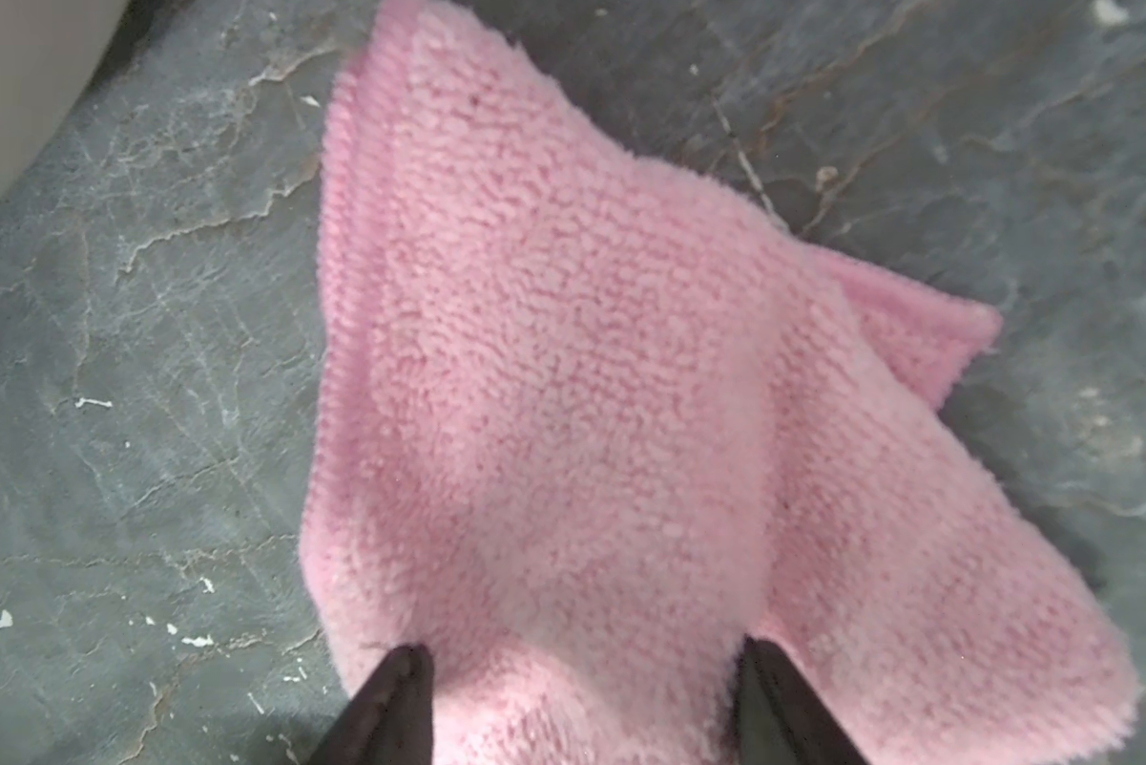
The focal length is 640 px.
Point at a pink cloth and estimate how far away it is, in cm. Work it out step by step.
Pixel: (557, 353)
Edge pixels: (300, 560), (967, 300)
Size in the image = sqrt((967 - 300)^2 + (560 - 300)^2) = 716 px
Actual size: about 11.5 cm
Distance = focal length * actual size / size in the image = 640 * 11.5 / 716 = 10.3 cm
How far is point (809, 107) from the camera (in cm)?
10.2
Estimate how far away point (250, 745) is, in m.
0.201
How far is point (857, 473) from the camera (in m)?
0.100
